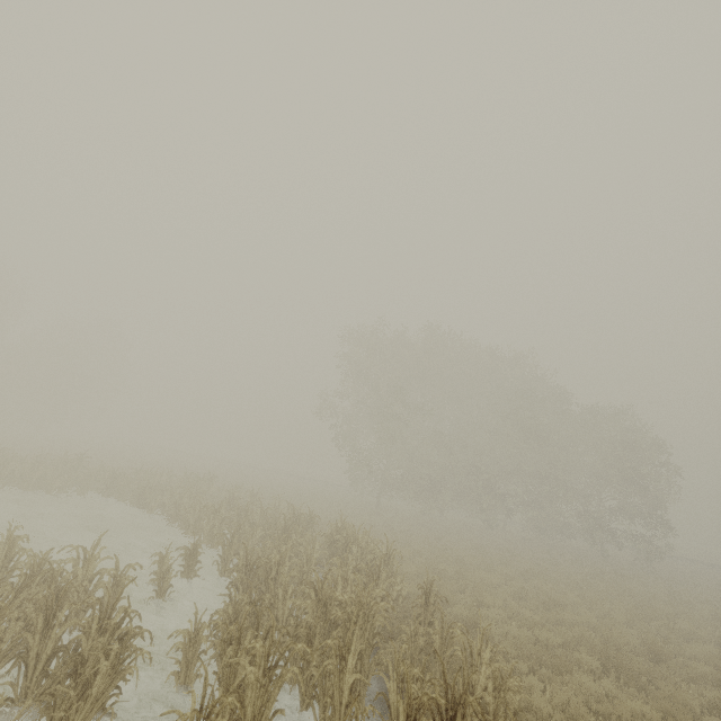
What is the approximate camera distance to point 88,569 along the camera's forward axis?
7.45m

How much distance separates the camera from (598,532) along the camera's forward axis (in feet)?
81.7

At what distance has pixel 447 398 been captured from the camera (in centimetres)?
3344

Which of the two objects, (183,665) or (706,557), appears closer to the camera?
(183,665)

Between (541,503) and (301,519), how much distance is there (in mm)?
23174

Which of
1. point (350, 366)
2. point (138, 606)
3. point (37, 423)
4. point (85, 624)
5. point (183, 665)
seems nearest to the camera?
point (85, 624)

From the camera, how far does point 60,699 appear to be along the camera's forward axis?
4938 mm

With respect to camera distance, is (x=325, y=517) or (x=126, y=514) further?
(x=325, y=517)

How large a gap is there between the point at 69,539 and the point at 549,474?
2874 centimetres

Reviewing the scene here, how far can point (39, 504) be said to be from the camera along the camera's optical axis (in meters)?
17.5

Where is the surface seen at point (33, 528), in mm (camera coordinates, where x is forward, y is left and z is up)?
(14219, 12908, -6643)

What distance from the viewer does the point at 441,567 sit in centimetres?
1511

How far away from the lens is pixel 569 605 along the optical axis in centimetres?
1391

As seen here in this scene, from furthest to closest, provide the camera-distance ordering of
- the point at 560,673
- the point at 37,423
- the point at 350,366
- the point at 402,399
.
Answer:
1. the point at 37,423
2. the point at 350,366
3. the point at 402,399
4. the point at 560,673

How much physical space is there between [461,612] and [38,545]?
14408mm

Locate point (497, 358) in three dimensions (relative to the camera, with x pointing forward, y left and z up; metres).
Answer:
(32.31, -12.27, 0.15)

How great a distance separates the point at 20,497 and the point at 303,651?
1952cm

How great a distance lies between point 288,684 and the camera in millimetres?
6641

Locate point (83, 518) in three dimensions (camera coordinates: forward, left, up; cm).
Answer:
(1683, 1291, -739)

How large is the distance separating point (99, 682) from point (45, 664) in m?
1.29

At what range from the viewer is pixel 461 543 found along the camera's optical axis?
73.5 ft

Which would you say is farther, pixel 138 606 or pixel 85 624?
pixel 138 606

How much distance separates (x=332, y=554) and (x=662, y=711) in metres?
9.02
